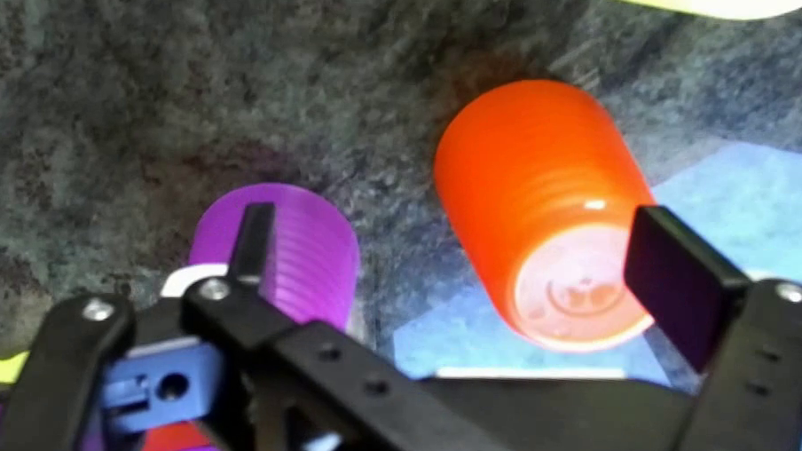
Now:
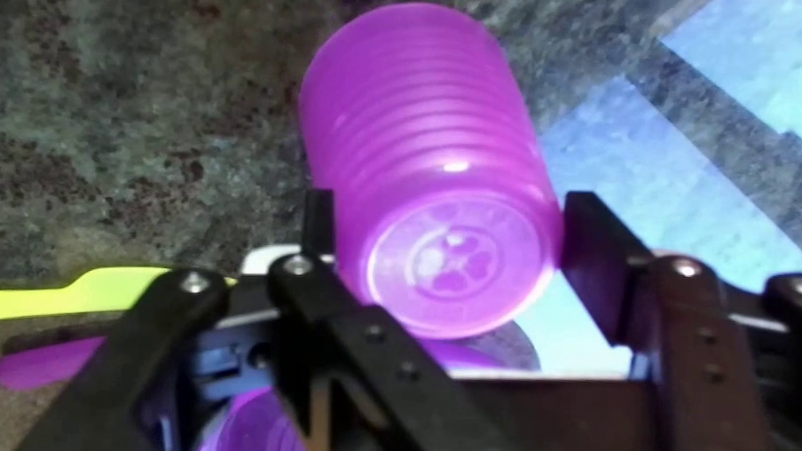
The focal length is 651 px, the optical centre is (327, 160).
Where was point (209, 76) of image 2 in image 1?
[146, 224]
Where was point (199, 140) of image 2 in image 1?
[131, 268]
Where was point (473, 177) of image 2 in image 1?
hidden
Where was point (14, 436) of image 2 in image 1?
out of view
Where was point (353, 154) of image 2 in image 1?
hidden
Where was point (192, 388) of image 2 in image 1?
on the gripper
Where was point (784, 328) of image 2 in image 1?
on the gripper
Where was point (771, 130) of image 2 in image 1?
hidden
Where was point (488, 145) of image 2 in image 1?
hidden
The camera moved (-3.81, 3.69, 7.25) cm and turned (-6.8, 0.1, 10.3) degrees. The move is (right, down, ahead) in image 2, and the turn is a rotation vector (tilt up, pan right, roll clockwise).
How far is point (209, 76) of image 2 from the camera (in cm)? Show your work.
Same point in image 1: (146, 224)
Lens distortion: small
Without the rotation = (146, 224) rotated by (6.8, -0.1, -10.3) degrees = (154, 178)
Parallax in y = 178 − 76 = 102 px
Pixels from centre = 178 − 160 = 18 px
Depth = (focal length × move down − pixels from centre × move ahead) / parallax = (651 × 3.69 − 18 × 7.25) / 102 = (2402.19 − 130.5) / 102 = 2271.69 / 102 = 22.3 cm
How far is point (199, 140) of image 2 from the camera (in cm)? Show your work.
Same point in image 1: (131, 268)
Lens distortion: small
Without the rotation = (131, 268) rotated by (6.8, -0.1, -10.3) degrees = (148, 223)
Parallax in y = 223 − 140 = 83 px
Pixels from centre = 223 − 160 = 63 px
Depth = (focal length × move down − pixels from centre × move ahead) / parallax = (651 × 3.69 − 63 × 7.25) / 83 = (2402.19 − 456.75) / 83 = 1945.44 / 83 = 23.4 cm
